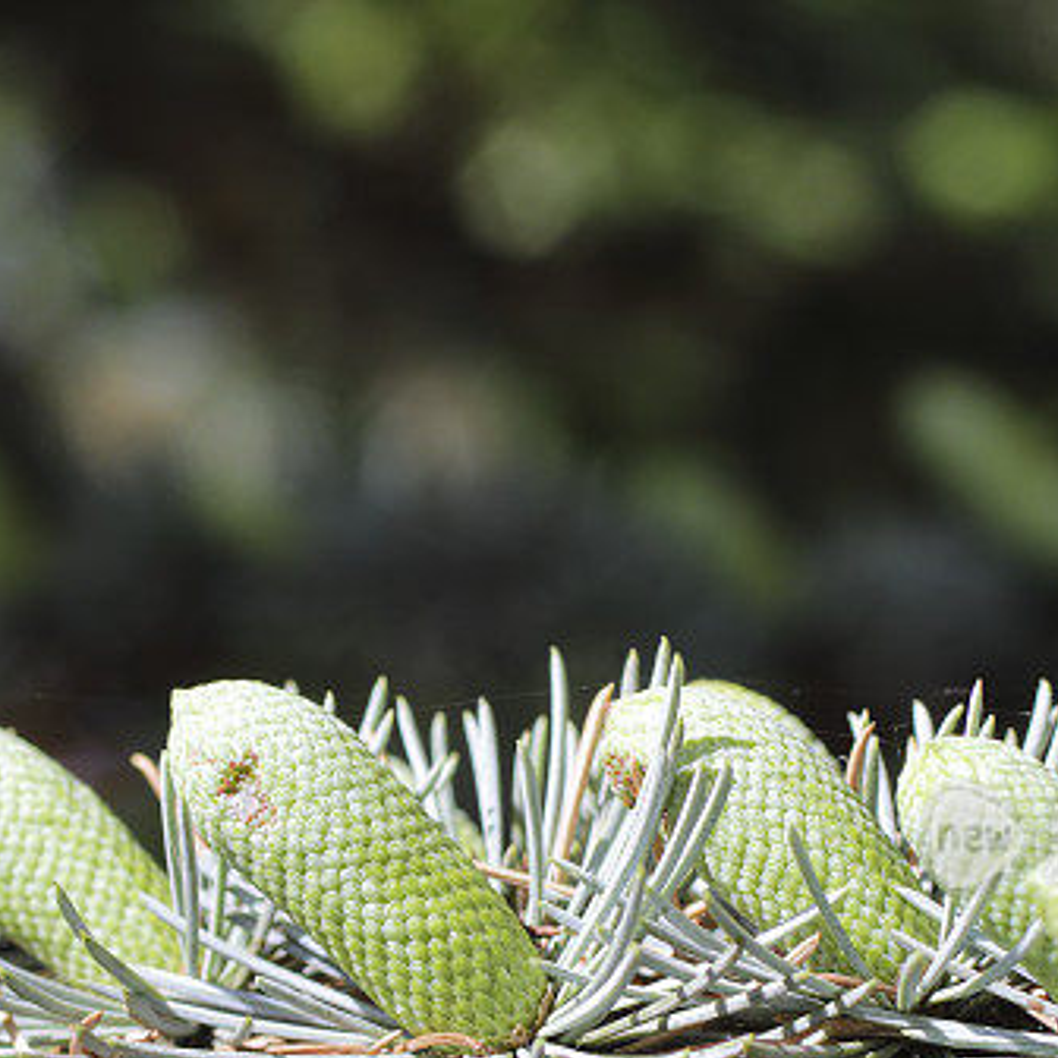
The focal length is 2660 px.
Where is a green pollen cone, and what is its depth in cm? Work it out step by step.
Position in the image: (354, 861)
Edges: (177, 691), (530, 1031)
Apparent size = √((530 − 177)² + (1031 − 691)²) = 490 px
Physical size ≈ 3.9 cm
Depth = focal length × physical size ÷ apparent size = 2660 × 3.9 ÷ 490 = 21.2 cm
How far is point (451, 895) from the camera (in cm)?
21.3
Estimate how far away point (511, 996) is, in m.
0.215
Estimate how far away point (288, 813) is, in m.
0.208
